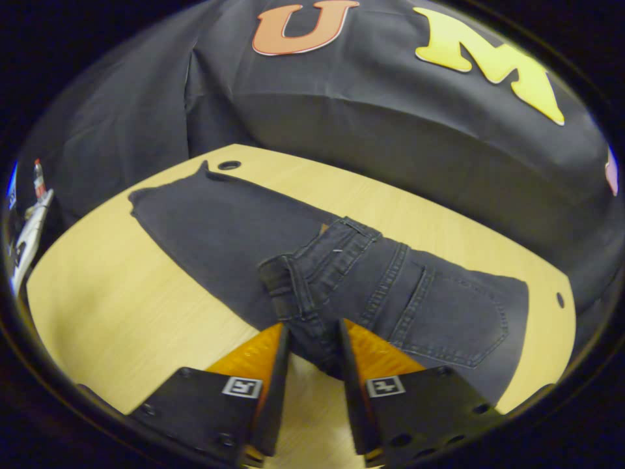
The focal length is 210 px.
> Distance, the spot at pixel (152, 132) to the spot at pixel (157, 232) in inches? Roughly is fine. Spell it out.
Twenty-eight inches.
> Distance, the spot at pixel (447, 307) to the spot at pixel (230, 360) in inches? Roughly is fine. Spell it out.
Eight inches.
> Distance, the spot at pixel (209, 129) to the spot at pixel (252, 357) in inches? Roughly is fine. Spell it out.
Thirty inches.
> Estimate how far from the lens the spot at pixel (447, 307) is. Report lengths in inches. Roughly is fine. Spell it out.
Six inches.
